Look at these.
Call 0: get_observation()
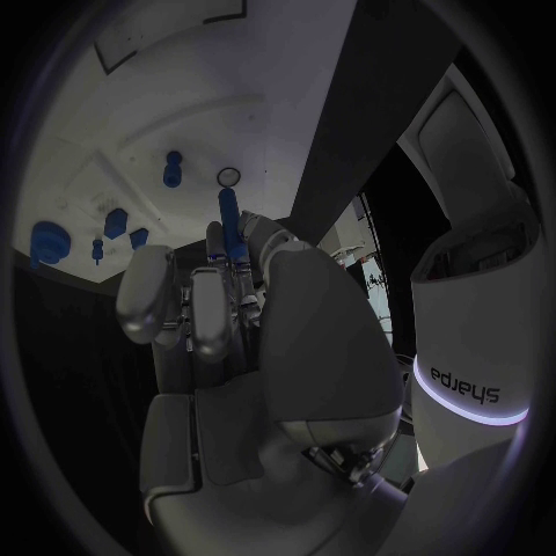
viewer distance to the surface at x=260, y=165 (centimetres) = 13.1
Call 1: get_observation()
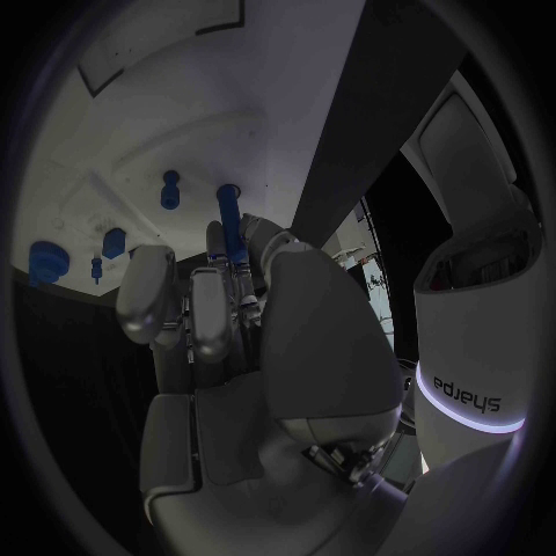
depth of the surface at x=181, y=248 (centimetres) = 18.4
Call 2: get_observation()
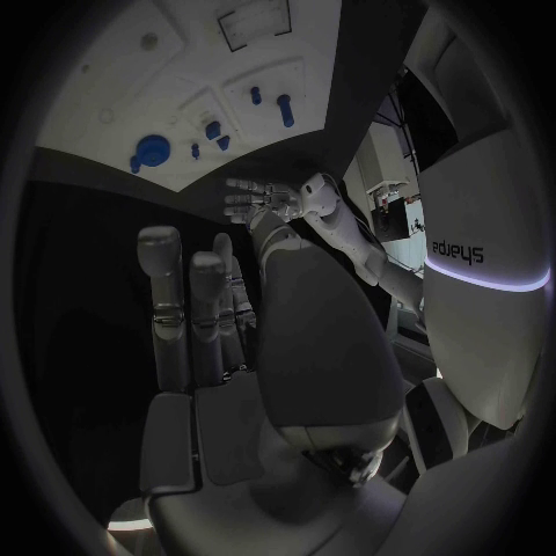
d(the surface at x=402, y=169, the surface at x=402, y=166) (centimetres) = 3.4
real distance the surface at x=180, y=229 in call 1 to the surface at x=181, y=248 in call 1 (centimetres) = 4.2
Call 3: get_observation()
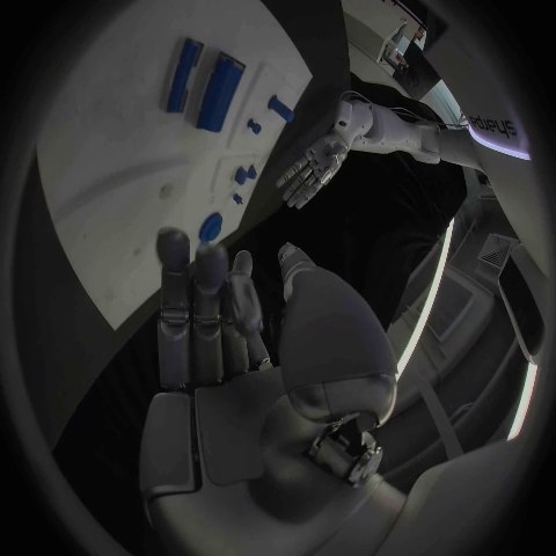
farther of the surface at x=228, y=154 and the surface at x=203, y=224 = surface at x=203, y=224
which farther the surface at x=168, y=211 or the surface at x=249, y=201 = surface at x=249, y=201
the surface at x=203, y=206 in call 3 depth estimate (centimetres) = 21.4
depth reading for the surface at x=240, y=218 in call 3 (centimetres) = 37.5
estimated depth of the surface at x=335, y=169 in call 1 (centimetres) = 14.9
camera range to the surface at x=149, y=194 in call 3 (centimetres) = 11.4
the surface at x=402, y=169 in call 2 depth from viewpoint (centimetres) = 115.7
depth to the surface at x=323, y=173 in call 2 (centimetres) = 47.7
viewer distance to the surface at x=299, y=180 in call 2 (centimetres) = 50.5
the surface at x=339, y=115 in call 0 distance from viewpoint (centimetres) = 10.1
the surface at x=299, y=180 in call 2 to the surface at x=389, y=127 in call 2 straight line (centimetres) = 158.2
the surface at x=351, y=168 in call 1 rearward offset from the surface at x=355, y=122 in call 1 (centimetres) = 5.5
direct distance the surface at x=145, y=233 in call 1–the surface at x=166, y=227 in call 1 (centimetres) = 2.5
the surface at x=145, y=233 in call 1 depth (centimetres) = 12.6
